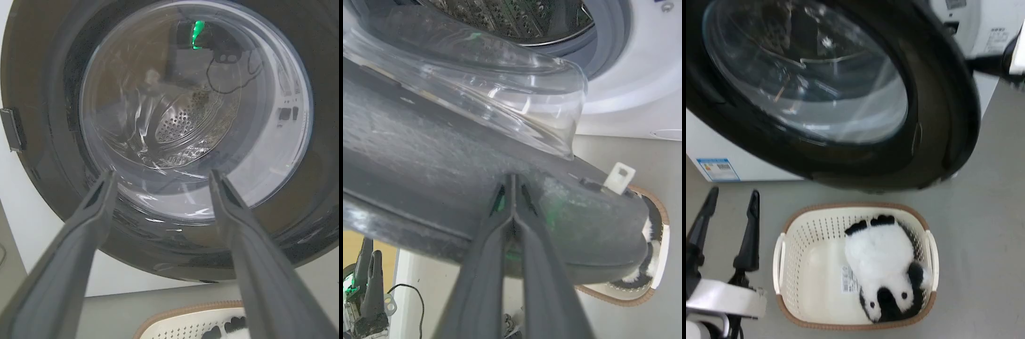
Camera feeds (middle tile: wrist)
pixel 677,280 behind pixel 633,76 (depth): 8.2 in
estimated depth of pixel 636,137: 22.3 in
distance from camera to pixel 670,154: 21.7 in
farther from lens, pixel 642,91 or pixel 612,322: Pixel 612,322
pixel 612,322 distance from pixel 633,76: 23.0 in
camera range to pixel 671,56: 9.6 in
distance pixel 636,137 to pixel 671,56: 13.8 in
